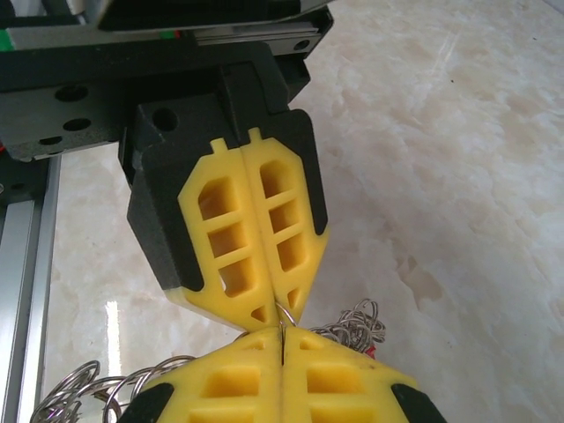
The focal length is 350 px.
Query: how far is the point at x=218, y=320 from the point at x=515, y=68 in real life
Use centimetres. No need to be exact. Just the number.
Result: 52
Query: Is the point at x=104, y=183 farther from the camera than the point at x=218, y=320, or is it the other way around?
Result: point at x=104, y=183
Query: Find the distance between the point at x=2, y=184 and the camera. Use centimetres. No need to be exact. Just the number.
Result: 30
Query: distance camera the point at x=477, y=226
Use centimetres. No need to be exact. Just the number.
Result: 30
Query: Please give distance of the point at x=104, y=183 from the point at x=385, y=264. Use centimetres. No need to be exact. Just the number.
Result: 26
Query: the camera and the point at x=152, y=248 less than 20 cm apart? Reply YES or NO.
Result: YES.
